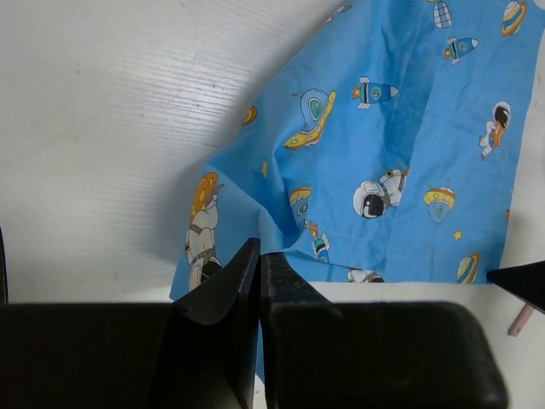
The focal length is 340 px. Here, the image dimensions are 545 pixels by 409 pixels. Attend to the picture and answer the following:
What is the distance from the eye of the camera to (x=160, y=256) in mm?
246

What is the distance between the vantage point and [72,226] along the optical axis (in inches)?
8.61

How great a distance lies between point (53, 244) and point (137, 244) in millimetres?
51

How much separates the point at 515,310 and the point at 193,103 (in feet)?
1.725

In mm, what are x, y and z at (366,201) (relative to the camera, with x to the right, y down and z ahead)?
(91, -3, 327)

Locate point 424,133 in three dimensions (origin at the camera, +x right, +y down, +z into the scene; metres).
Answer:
(0.161, -0.075, 0.357)

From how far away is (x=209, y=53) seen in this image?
0.812ft

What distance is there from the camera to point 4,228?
20.3 cm

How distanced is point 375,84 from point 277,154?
0.149 meters

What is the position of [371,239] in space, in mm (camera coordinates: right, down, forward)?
(97, 34, 332)

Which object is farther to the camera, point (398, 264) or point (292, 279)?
point (398, 264)

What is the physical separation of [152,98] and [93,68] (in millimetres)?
39

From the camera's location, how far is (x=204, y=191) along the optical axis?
20.4 centimetres

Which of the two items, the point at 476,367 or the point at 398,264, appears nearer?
the point at 476,367

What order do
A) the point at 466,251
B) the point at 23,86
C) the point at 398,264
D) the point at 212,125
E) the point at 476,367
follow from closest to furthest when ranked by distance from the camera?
the point at 476,367 → the point at 23,86 → the point at 212,125 → the point at 398,264 → the point at 466,251

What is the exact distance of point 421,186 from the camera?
0.362 metres

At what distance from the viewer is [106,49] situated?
21.8 centimetres

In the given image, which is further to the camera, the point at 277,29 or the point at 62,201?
the point at 277,29

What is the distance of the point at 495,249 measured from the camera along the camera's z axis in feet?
1.446

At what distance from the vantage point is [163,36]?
0.232 m

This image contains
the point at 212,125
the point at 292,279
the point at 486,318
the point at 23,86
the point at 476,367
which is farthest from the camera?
the point at 486,318

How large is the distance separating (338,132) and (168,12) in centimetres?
16.3

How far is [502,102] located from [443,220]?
0.557ft
